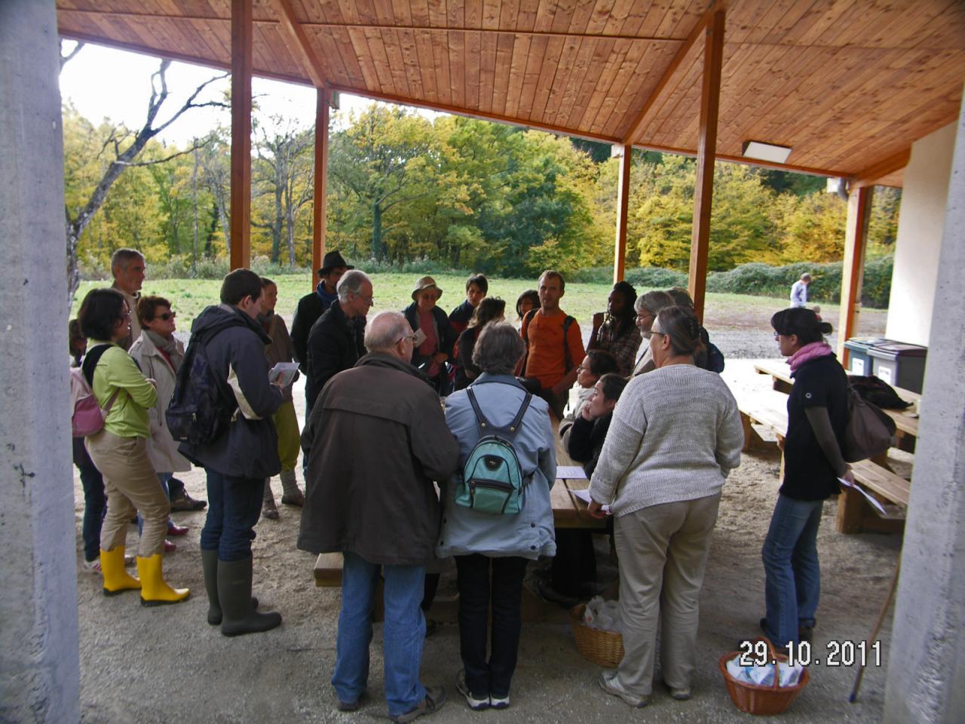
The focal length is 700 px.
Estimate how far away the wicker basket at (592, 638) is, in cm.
313.1
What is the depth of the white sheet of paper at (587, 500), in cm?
318.9
